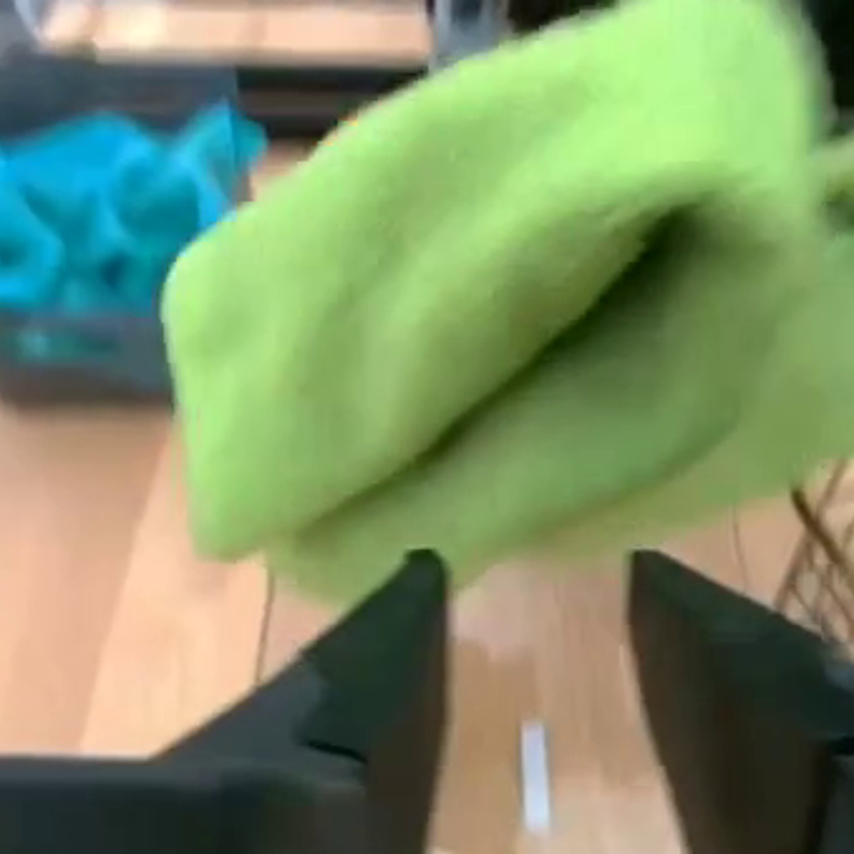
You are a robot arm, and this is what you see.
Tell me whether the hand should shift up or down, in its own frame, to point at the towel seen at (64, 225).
up
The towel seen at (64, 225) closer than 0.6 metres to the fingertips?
yes
